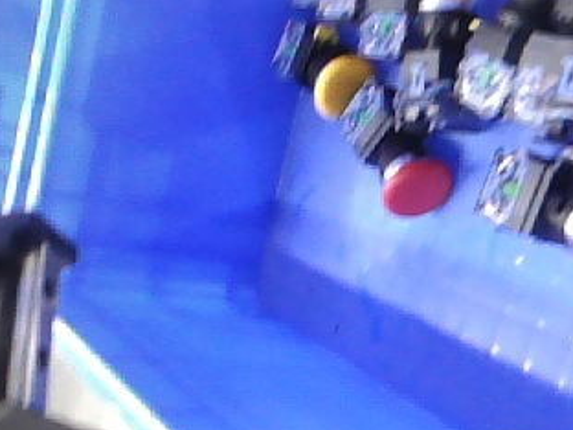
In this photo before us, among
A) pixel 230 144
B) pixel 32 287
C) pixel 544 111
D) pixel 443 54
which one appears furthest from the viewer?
pixel 230 144

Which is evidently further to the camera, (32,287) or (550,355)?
(550,355)

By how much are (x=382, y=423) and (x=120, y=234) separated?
0.212 m

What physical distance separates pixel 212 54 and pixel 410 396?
0.242m

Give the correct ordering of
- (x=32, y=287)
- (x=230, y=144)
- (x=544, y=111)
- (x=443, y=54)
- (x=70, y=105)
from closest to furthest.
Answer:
1. (x=32, y=287)
2. (x=544, y=111)
3. (x=443, y=54)
4. (x=70, y=105)
5. (x=230, y=144)

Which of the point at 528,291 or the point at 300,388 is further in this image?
the point at 300,388

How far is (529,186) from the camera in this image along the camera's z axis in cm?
38.8

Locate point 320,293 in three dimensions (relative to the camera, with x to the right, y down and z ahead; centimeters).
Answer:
(2.1, 4.8, 55.0)

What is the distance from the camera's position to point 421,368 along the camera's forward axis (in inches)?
18.53

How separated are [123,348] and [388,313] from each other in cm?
14.5

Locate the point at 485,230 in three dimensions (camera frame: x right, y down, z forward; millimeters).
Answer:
(98, 8, 444)

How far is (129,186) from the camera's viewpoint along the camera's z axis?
559mm

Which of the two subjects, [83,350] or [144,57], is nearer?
[83,350]

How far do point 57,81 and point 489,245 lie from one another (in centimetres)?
26.0

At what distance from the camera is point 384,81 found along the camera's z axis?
50.0 centimetres

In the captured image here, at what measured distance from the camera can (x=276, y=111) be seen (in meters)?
0.594

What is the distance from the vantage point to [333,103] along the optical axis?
0.517 metres

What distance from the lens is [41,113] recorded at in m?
0.532

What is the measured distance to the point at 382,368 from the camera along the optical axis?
495mm

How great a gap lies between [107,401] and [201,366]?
0.062 metres

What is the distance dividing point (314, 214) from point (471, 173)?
13.4 centimetres

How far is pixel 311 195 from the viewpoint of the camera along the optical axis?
0.570 metres

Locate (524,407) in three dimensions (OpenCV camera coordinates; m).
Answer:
(0.110, 0.089, 0.413)
